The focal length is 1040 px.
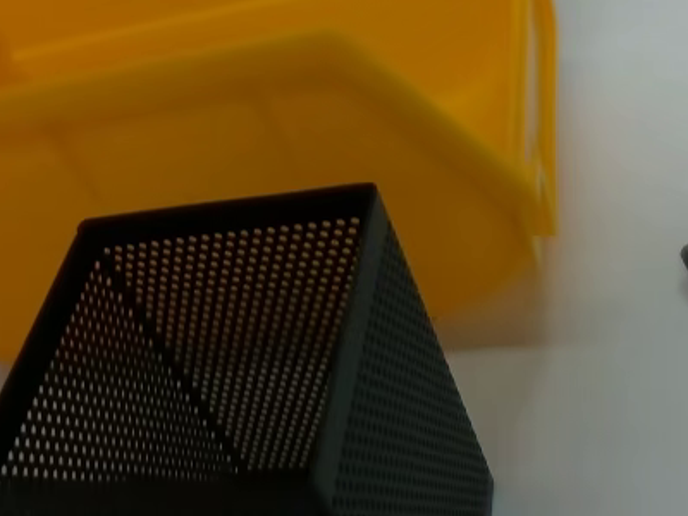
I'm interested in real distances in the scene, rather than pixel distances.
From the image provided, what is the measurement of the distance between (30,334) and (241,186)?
88mm

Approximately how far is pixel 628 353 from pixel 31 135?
0.574 feet

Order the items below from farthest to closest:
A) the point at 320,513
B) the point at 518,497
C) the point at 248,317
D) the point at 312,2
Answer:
the point at 312,2
the point at 518,497
the point at 248,317
the point at 320,513

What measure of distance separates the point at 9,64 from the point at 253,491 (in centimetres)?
28.7

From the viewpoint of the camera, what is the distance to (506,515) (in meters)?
0.275

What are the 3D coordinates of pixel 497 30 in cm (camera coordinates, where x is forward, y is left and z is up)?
(37.4, -5.4, 8.0)

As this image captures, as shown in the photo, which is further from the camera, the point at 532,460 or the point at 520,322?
the point at 520,322

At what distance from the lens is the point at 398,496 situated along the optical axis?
203 millimetres

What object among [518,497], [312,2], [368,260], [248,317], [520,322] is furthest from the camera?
[312,2]

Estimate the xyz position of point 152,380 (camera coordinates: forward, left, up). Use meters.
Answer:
(0.252, 0.046, -0.030)

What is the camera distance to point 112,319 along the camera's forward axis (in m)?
0.239

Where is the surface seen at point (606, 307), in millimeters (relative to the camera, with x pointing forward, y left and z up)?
(313, -77, -14)

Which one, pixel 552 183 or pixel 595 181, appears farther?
pixel 595 181

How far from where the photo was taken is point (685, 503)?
0.859 feet

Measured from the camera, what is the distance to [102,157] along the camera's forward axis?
282 millimetres

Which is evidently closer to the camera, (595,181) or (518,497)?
(518,497)

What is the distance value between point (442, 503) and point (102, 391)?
79 mm

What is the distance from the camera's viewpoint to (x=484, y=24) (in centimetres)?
37.4

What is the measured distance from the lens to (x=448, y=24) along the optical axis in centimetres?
37.5

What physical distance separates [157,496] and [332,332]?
0.077 meters

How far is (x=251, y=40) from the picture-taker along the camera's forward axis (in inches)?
9.71

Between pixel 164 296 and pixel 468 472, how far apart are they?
0.279ft

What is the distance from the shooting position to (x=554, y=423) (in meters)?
0.290
